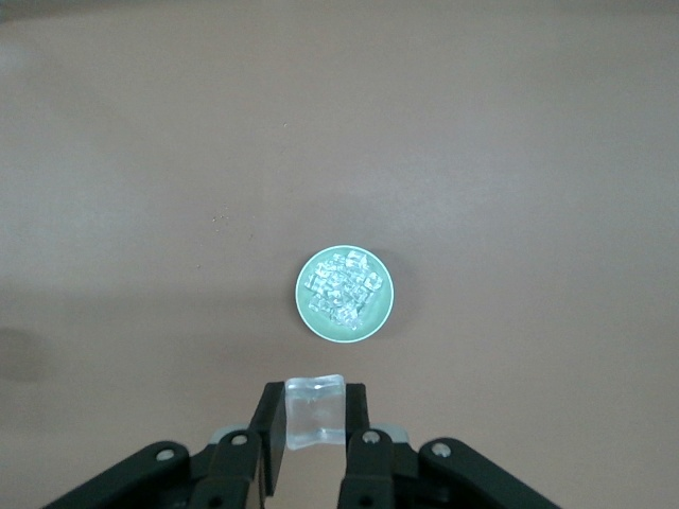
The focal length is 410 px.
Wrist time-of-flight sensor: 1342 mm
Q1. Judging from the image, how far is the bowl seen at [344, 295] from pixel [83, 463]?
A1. Approximately 49.9 centimeters

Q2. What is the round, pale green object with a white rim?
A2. A small bowl

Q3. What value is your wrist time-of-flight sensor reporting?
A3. 1342 mm

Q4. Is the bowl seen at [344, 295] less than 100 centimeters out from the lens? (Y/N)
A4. Y

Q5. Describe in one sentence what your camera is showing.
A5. My black gripper is holding a clear, ice-like block above a plain beige-grey surface, with a small pale green bowl of clear cubes just beyond it.

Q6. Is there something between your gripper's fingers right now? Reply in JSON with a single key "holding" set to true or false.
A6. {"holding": true}

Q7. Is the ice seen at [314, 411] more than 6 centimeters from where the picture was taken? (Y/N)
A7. Y

